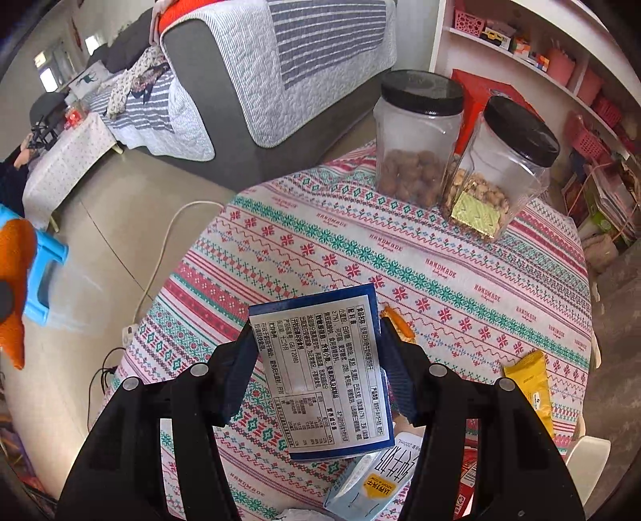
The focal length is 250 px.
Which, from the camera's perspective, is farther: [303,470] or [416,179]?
[416,179]

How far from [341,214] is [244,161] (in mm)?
287

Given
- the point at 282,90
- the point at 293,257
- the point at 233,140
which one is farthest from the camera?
the point at 233,140

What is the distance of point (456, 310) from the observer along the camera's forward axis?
0.791ft

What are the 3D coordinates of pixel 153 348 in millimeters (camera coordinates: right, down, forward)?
(-199, 103, 230)

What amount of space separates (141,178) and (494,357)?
1.18 m

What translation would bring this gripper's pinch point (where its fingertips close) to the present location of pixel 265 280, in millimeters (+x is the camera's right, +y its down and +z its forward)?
(-62, -16, 135)

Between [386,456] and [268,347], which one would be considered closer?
[268,347]

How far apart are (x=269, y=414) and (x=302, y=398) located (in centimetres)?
13.8

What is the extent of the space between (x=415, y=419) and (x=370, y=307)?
0.171 feet

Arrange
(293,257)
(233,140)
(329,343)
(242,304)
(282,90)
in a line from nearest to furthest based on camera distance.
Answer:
1. (329,343)
2. (242,304)
3. (293,257)
4. (282,90)
5. (233,140)

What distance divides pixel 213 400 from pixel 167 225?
732 millimetres

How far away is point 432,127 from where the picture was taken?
0.20 meters

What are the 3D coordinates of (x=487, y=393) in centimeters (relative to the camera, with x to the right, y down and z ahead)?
(6.0, 4.7, 6.5)

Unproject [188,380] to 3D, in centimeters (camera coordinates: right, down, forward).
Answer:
(-4.5, 4.0, 6.9)

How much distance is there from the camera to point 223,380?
7.2 centimetres

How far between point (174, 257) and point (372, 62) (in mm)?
815

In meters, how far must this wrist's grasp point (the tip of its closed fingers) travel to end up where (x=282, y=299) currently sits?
0.13

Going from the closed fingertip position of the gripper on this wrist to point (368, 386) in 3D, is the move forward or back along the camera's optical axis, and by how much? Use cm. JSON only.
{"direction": "back", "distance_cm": 3.0}

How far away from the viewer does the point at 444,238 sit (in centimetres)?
27.6

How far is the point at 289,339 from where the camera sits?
103 millimetres

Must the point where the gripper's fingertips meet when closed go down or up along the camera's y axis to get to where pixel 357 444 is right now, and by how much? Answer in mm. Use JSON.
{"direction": "down", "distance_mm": 52}

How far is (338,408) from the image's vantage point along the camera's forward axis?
0.323 ft

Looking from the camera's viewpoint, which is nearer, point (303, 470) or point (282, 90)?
point (303, 470)

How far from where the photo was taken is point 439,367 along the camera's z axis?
0.08 meters

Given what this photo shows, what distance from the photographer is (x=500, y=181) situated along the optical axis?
19.8 cm

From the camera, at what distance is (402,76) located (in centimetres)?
20.1
